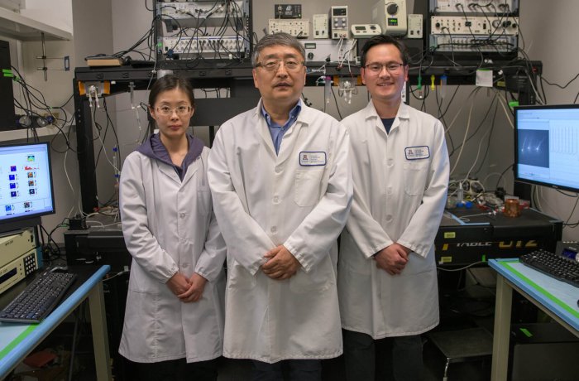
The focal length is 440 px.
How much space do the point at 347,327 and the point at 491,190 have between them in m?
2.05

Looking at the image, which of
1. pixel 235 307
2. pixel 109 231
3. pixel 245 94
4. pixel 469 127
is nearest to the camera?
pixel 235 307

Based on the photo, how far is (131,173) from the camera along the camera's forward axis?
165 centimetres

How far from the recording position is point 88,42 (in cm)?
294

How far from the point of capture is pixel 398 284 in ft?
5.66

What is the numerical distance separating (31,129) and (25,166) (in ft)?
1.90

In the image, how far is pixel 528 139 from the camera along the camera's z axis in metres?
2.02

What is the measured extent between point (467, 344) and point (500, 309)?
500 millimetres

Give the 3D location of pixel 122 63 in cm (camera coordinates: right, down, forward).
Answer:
(-87, -66, 231)

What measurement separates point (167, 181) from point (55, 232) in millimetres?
1372

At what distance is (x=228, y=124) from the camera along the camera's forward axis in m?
1.64

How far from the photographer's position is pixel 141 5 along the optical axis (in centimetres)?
336

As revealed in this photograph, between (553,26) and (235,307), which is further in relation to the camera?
(553,26)

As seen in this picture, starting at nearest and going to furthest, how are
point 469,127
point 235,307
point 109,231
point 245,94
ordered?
point 235,307, point 109,231, point 245,94, point 469,127

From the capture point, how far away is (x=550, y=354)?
183cm

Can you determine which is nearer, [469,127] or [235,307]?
[235,307]

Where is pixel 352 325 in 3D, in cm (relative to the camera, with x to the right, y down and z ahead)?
(25, 53, 175)

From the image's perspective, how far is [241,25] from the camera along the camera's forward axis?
2.40 m

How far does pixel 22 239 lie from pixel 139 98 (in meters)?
1.92

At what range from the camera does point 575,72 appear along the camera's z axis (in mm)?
2365

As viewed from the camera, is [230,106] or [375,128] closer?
[375,128]

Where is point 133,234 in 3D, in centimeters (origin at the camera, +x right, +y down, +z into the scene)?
(-57, 16, 161)

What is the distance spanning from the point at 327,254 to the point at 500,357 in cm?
92
